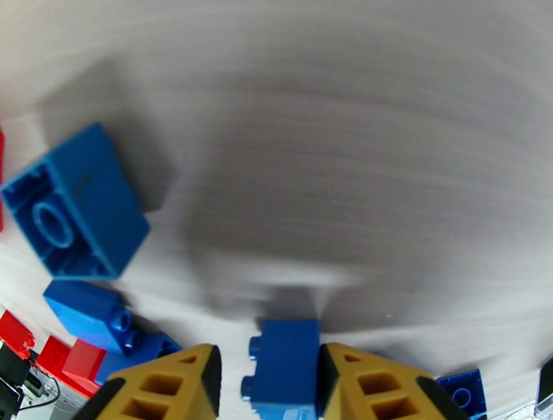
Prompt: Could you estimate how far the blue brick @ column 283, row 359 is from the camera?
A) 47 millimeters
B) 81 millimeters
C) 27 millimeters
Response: B

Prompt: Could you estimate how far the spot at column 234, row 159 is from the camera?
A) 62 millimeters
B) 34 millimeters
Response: A

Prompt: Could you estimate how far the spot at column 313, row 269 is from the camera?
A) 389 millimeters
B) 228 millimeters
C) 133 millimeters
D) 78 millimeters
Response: D

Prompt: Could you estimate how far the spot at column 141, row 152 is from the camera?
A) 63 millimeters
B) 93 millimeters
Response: A

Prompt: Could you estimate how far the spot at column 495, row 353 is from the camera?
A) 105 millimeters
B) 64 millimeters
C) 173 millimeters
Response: A

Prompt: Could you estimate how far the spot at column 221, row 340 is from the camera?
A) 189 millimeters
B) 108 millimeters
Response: B

